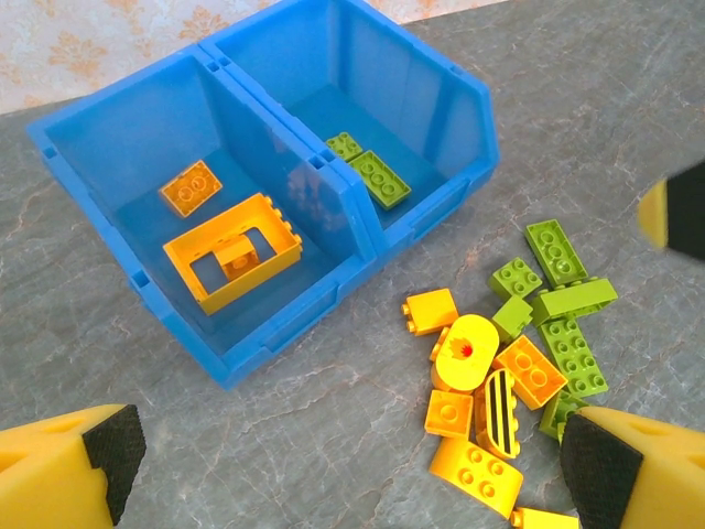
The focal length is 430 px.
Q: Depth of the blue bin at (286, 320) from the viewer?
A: 31.8 cm.
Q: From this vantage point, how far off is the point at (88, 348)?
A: Roughly 36.2 cm from the viewpoint.
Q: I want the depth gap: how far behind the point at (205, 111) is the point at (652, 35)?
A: It's 15.0 cm farther away.
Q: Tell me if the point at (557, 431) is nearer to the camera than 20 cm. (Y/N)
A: N
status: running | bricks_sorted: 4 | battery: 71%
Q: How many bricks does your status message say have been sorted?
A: 4 bricks
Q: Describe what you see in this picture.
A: Two joined blue bins sit on a grey marbled surface, with yellow-orange toy bricks in one bin and green ones in the other, and more loose bricks in those colours lie beside them.
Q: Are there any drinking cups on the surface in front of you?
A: No, there are no drinking cups in view.
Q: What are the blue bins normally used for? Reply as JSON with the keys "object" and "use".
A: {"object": "blue bins", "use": "storing and sorting small items"}
